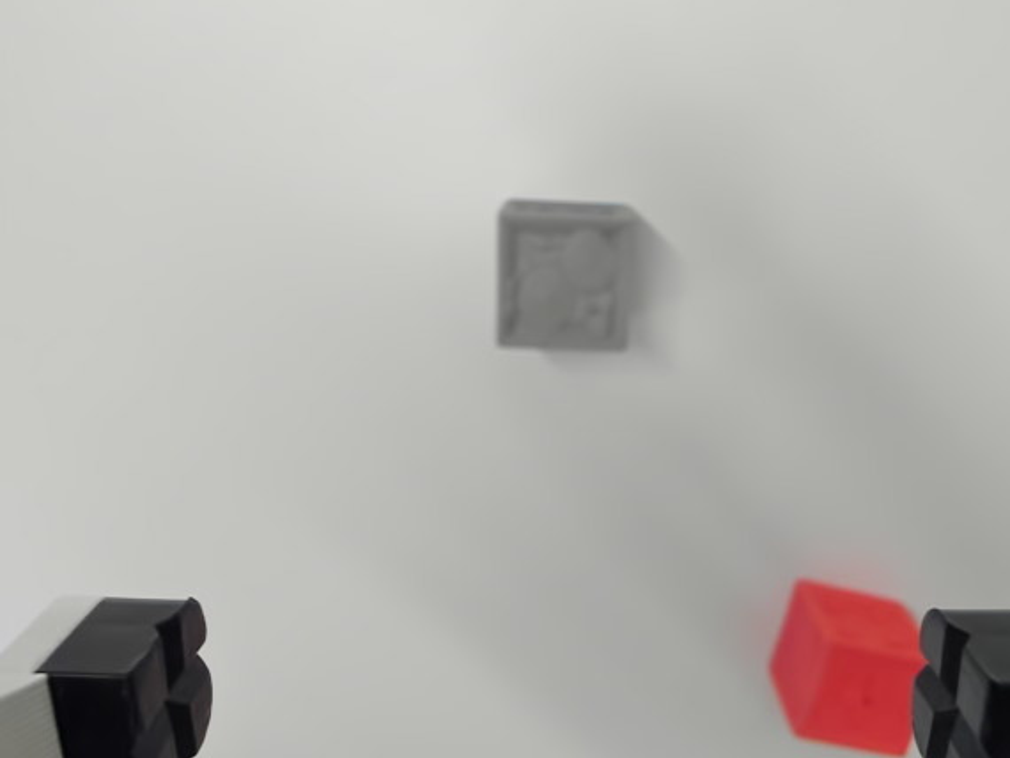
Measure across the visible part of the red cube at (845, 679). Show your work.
Actual size ≈ 7.2 cm
Edge pixels: (832, 743), (863, 594)
Apparent size = sqrt((863 - 832)^2 + (743 - 594)^2) = 152 px
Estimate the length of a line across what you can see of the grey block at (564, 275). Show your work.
Actual size ≈ 5.3 cm
Edge pixels: (498, 275), (631, 275)
Apparent size = 631 - 498 = 133 px
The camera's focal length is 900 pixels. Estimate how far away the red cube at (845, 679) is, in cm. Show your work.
Distance from the camera = focal length * actual size / apparent size = 900 * 7.2 / 152 = 42.6 cm
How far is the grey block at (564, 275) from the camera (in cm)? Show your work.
Distance from the camera = focal length * actual size / apparent size = 900 * 5.3 / 133 = 35.9 cm
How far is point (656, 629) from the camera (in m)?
0.458
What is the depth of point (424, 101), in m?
0.387
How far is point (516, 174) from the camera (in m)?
0.396
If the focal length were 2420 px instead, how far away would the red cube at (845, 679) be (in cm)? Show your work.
Distance from the camera = focal length * actual size / apparent size = 2420 * 7.2 / 152 = 114.6 cm
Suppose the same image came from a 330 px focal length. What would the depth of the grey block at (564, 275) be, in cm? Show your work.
Distance from the camera = focal length * actual size / apparent size = 330 * 5.3 / 133 = 13.2 cm
